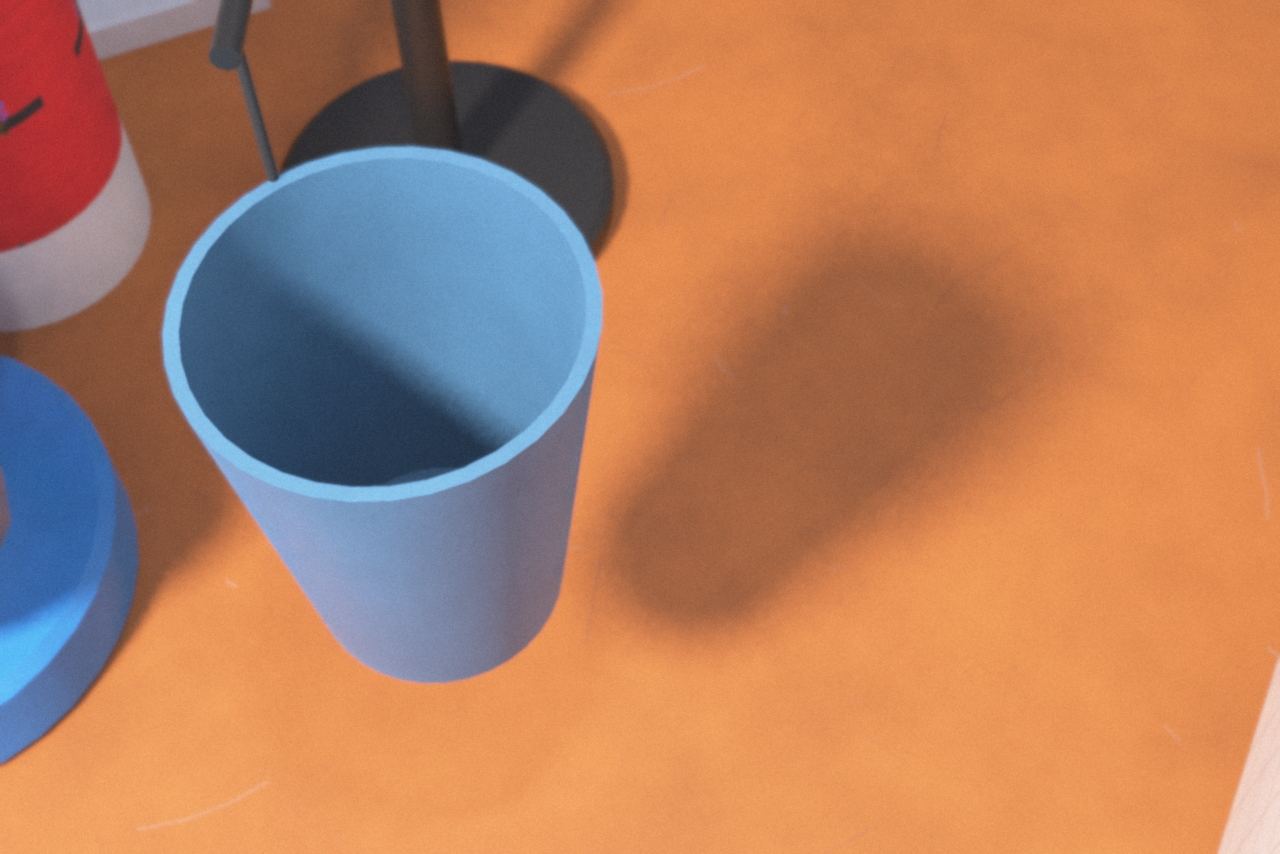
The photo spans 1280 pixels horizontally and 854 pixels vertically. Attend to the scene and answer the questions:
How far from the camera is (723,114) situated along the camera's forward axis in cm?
66.8

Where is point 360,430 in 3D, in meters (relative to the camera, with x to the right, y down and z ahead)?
(-0.064, 0.001, 0.419)

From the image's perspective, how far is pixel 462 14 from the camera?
2.289 feet

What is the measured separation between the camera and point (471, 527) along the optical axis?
34.1cm

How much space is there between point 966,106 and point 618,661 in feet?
0.830

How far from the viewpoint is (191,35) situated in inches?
27.32

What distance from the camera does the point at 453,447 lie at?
1.418ft

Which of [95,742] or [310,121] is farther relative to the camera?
[310,121]

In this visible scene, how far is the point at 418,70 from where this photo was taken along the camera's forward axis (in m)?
0.581

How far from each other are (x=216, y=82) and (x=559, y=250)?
0.365 metres

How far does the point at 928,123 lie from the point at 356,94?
0.673 feet

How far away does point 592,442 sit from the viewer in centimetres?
59.2

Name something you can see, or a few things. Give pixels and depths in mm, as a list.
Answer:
- cup (398, 382): 414 mm

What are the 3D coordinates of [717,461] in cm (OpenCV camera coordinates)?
(2.5, 1.1, 58.7)

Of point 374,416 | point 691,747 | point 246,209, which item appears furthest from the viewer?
point 691,747

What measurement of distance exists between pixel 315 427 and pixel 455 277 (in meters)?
0.049

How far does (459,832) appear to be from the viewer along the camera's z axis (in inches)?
20.53
